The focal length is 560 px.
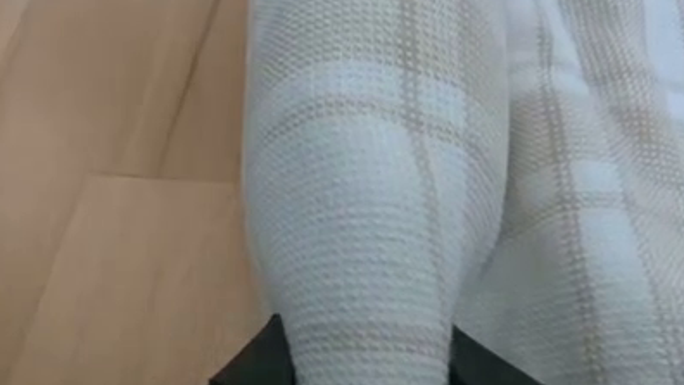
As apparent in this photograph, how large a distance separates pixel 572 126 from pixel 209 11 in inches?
4.51

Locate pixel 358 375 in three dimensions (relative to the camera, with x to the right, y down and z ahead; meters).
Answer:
(0.002, 0.026, 0.079)

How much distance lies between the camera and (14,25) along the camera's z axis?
18.8 cm

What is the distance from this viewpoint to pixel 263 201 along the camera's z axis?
10.2 centimetres

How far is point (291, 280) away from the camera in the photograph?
0.298 ft

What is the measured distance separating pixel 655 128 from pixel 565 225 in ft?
0.132

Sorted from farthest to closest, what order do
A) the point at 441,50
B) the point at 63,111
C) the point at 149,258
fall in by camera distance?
the point at 63,111
the point at 149,258
the point at 441,50

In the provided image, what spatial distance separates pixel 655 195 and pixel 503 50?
1.89 inches

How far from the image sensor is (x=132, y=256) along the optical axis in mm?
143

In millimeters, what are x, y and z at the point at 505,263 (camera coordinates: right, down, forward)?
(36, 16, 125)

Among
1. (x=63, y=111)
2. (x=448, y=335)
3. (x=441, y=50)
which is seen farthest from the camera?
(x=63, y=111)

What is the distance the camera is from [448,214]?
0.328ft

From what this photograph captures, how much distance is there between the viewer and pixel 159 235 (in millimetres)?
145

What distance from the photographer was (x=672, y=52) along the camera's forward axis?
0.153 meters

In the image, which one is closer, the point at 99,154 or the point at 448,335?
the point at 448,335

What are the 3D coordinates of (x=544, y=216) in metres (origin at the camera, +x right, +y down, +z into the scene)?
(0.044, 0.006, 0.125)

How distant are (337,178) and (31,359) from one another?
9.5 cm

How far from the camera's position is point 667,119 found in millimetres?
143

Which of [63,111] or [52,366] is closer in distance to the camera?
[52,366]

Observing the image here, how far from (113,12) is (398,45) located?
0.118m

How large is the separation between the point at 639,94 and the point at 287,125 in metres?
0.095

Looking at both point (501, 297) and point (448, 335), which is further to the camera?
point (501, 297)

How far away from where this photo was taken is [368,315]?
83 mm
